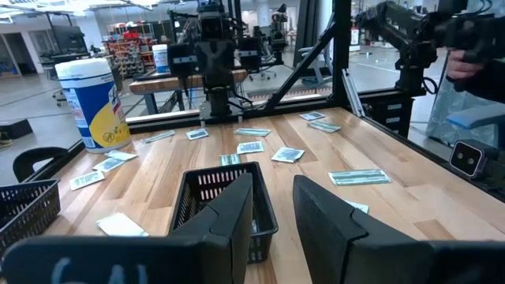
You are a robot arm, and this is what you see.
How big is the gap between the gripper tips and the black basket at pixel x=203, y=186? Reply in plain English. Straight-line range from the fingertips to the black basket at pixel x=203, y=186: 11.5 inches.
